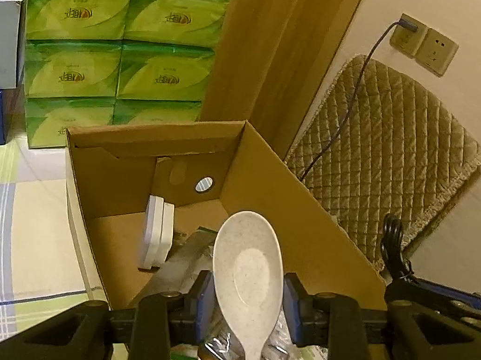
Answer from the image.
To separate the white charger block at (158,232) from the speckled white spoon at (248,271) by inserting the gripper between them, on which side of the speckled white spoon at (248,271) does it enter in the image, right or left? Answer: Left.
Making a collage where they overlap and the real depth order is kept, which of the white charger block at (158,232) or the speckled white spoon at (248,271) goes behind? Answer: The white charger block.
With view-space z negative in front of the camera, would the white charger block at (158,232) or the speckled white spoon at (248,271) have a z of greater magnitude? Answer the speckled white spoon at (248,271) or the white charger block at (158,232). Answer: The white charger block.
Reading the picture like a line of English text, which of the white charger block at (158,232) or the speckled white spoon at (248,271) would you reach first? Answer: The white charger block.
